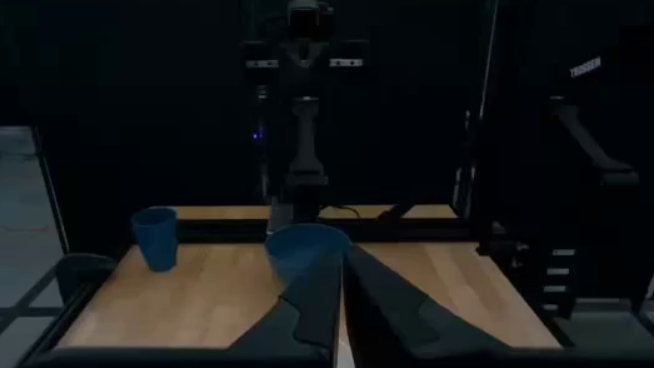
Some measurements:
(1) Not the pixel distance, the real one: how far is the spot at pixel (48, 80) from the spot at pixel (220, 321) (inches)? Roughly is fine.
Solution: 40
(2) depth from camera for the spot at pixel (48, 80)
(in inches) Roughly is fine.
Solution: 45
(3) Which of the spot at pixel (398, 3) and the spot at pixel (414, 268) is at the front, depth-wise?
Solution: spot at pixel (414, 268)
